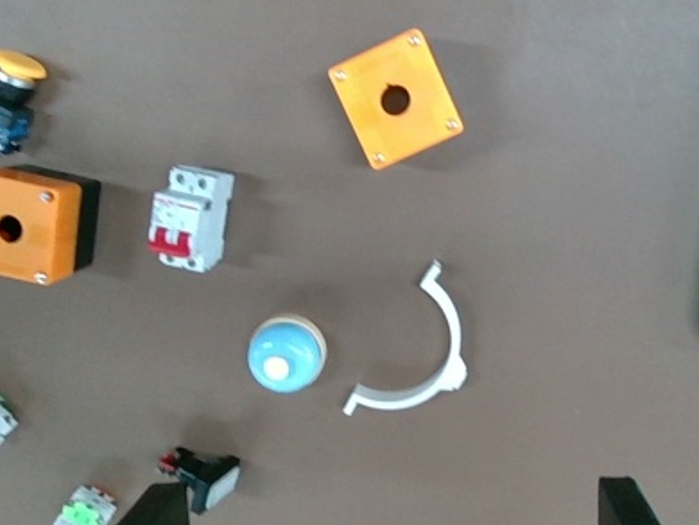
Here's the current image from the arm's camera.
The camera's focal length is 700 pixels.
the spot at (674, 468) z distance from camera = 57.4 cm
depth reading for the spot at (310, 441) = 63.4 cm
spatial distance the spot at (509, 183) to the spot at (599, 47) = 12.6 cm
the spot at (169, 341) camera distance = 63.8 cm
